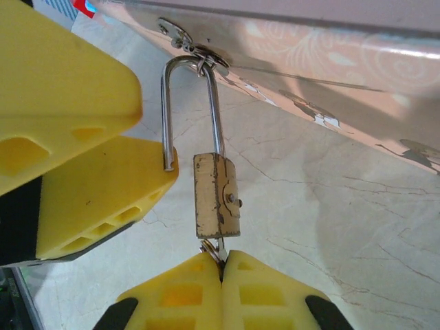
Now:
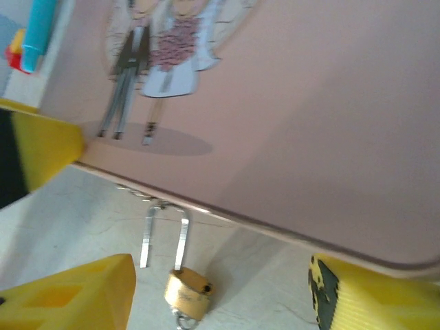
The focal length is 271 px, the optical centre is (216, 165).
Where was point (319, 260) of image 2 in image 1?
on the gripper
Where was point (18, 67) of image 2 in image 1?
[81, 9]
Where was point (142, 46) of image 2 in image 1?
out of view
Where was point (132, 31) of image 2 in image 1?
out of view
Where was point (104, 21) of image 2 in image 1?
out of view
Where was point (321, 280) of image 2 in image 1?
on the gripper
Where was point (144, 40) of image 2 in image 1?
out of view
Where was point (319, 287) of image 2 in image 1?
on the gripper
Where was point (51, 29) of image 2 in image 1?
out of view
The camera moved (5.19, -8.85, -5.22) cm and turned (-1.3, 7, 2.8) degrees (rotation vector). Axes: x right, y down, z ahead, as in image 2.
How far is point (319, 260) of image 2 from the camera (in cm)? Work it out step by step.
In image 1: it moves with the camera, so can't triangulate
Estimated depth ≈ 8.4 cm
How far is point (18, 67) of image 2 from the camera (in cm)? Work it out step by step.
In image 1: (81, 9)
Lens distortion: small
Corrected for the turn = (81, 9) rotated by (1.3, -7, -2.8) degrees = (26, -3)
Disparity in y = -3 − 67 = -70 px
Pixels from centre = -3 − 165 = -168 px
Depth = (focal length × move down − pixels from centre × move ahead) ÷ disparity = (271 × (-8.85) − (-168) × (-5.22)) ÷ (-70) = (-2398.35 − 876.96) ÷ (-70) = -3275.31 ÷ (-70) = 46.8 cm
